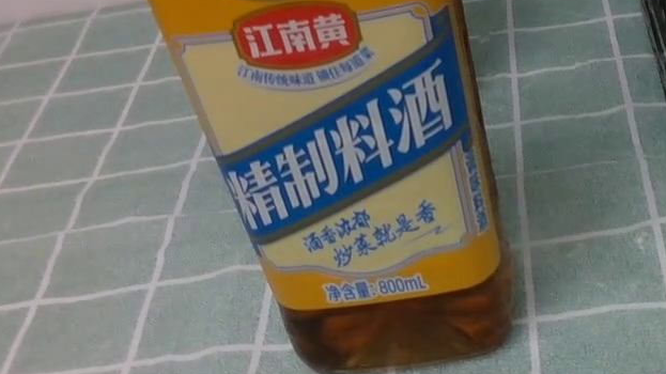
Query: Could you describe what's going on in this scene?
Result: A bottle of Chinese cooking wine with a yellow and blue label appears tilted in the view, with brown liquid visible at its base. Behind it is a pale green surface crossed by a grid of white lines. A dark object just peeks in at the upper right corner.
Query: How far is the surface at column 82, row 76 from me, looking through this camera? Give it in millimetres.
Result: I'd estimate 547 mm.
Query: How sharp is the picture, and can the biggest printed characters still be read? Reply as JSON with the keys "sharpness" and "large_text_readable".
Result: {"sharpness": "slightly soft", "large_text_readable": true}
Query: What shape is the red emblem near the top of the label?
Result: The red emblem is a wide, rounded badge shape with a light-coloured border.
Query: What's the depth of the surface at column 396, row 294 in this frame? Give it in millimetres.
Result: 295 mm or so.
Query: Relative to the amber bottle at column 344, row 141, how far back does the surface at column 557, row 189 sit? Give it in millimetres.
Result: Depth difference is 112 mm.
